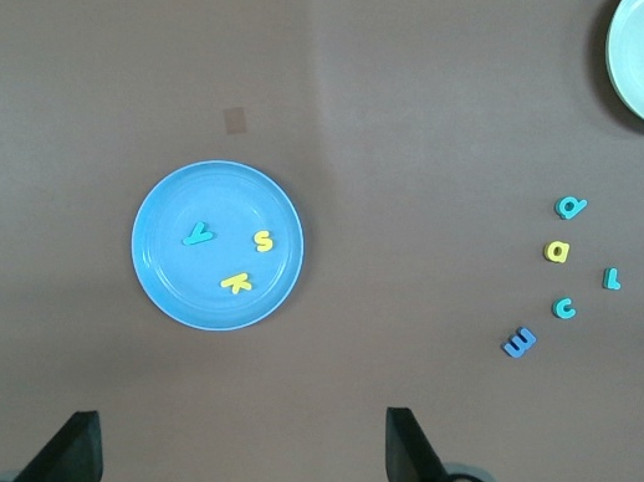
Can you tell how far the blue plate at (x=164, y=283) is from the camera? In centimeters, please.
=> I'd say 57.3 centimeters.
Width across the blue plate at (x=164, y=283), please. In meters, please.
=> Approximately 0.200 meters.
